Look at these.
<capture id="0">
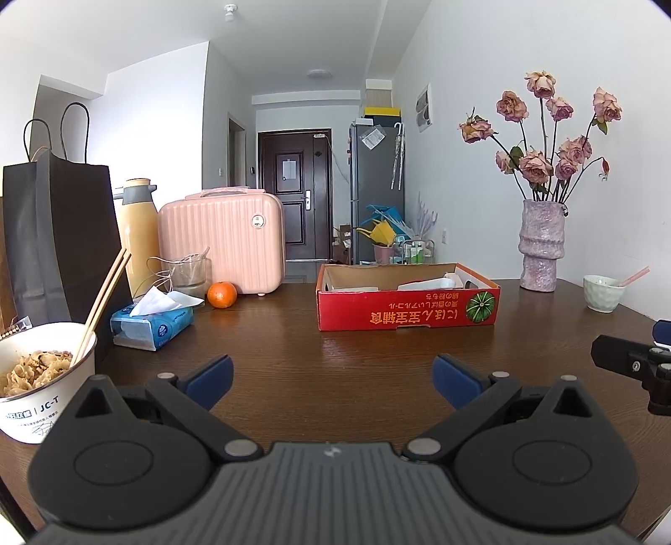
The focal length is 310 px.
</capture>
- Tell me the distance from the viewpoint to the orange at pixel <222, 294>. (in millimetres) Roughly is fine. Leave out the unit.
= 629
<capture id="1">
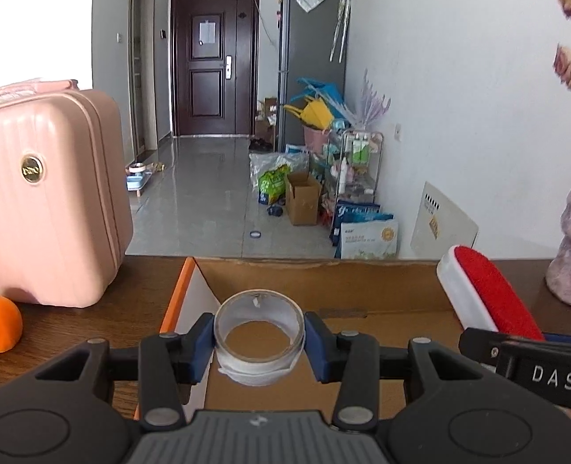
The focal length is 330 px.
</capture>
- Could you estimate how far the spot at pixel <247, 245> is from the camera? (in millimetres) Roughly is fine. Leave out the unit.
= 1967
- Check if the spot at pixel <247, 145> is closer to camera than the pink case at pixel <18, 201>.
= No
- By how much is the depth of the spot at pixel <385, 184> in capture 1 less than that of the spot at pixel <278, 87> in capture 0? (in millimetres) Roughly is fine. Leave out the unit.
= 2124
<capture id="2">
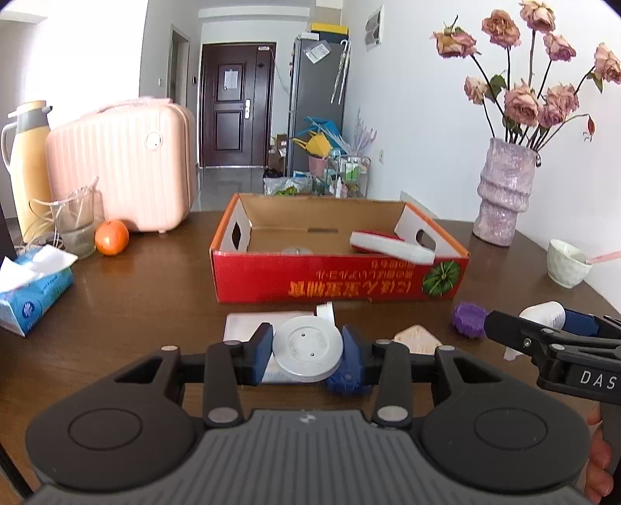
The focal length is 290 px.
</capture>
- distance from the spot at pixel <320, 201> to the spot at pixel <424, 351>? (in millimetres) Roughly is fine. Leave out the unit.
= 347
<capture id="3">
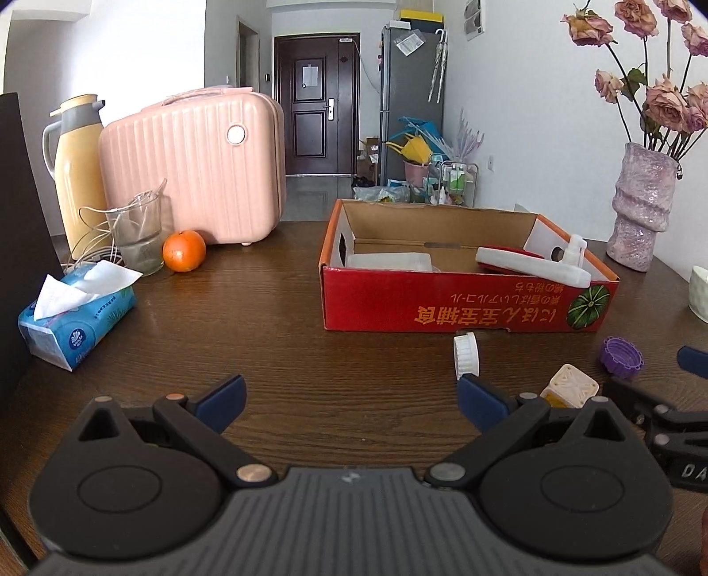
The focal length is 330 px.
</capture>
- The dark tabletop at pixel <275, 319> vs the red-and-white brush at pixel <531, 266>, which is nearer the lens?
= red-and-white brush
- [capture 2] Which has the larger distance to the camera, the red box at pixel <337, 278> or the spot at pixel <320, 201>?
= spot at pixel <320, 201>
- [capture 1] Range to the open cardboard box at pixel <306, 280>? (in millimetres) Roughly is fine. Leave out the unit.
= 335
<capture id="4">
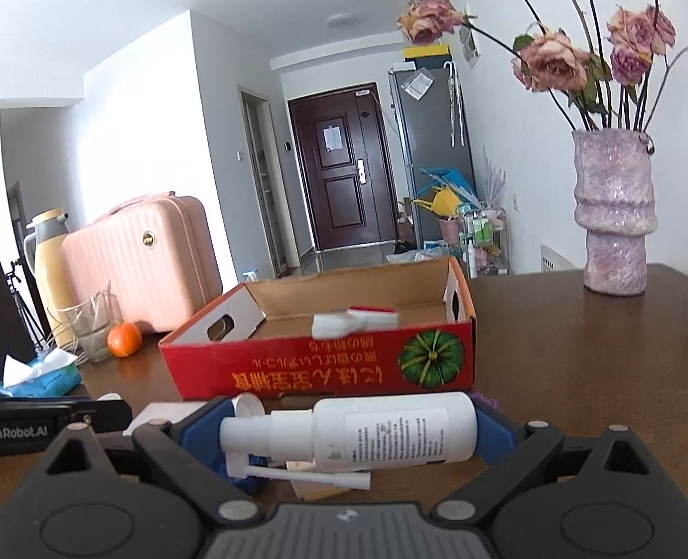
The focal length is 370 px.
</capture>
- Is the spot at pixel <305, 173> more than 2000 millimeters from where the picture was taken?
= Yes
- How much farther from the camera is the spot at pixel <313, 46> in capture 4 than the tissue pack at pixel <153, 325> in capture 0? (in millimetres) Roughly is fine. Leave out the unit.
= 3501
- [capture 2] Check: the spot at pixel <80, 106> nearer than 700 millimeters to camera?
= No
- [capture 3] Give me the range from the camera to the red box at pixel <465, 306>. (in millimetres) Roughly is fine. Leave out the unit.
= 299
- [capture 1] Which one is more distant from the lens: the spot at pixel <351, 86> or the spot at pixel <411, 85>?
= spot at pixel <351, 86>
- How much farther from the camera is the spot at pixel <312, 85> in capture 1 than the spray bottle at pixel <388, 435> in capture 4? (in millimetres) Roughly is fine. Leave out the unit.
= 2257
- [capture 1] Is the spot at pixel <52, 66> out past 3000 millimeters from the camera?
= No
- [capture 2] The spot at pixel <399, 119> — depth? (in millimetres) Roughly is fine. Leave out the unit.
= 1541
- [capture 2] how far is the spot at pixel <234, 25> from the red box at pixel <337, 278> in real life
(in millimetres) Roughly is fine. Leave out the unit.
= 4845
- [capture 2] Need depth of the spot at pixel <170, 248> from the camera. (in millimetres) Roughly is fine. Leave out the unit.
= 451
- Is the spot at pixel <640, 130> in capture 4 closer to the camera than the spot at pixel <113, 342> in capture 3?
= No
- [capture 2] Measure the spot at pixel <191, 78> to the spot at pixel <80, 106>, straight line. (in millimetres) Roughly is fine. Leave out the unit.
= 1947
